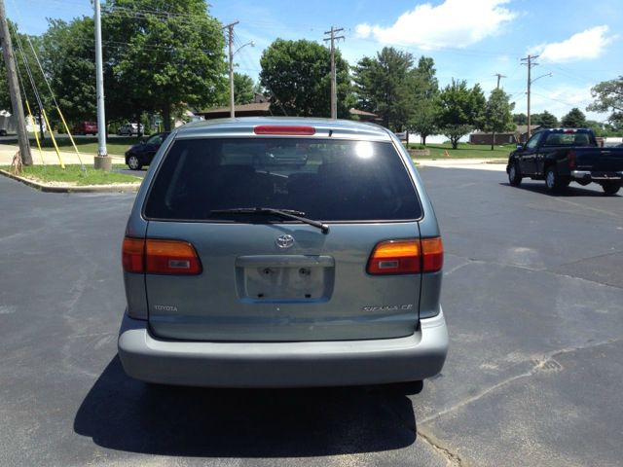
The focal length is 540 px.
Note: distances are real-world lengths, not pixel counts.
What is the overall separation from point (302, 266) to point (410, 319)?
0.68m

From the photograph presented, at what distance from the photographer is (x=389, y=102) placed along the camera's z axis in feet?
199

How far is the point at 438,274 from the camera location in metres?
3.02

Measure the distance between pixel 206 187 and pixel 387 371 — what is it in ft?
4.57

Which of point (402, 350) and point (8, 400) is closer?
point (402, 350)

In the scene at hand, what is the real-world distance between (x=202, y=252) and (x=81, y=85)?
48.8m

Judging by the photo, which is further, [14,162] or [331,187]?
[14,162]

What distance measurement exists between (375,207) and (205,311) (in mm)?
1066

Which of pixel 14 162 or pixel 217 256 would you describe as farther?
pixel 14 162

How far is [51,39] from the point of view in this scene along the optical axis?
155ft

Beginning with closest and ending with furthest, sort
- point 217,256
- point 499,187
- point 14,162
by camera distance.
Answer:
point 217,256 < point 499,187 < point 14,162

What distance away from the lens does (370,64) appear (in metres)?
65.3

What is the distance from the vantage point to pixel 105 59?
47.1 meters

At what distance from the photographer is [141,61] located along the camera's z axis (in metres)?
43.5

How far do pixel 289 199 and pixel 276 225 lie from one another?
182 millimetres

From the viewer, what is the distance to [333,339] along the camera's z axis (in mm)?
2887

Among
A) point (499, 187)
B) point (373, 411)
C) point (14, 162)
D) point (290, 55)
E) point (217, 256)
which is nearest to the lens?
point (217, 256)

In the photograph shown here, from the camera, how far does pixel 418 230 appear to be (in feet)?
9.64

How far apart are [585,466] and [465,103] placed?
229 feet

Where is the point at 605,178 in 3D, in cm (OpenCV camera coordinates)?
(796, -149, 1452)

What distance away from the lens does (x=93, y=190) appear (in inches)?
578

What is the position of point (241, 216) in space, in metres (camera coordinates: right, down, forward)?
(-0.37, -0.09, 2.83)

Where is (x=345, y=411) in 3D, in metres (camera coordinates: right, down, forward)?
(0.21, 1.12, 3.39)
